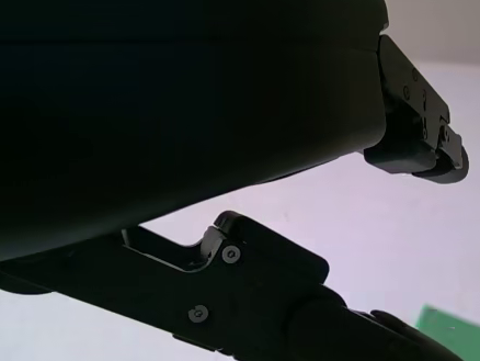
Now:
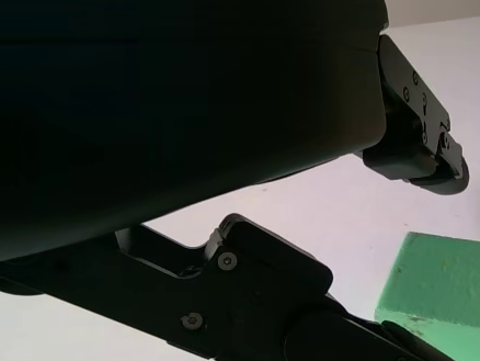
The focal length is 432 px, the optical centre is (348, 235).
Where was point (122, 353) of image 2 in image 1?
out of view
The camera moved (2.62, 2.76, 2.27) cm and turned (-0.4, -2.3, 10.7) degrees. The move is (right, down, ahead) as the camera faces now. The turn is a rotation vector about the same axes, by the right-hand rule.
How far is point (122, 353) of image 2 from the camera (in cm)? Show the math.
Match in image 1: out of view, so can't triangulate
Depth by eye ≈ 21.7 cm
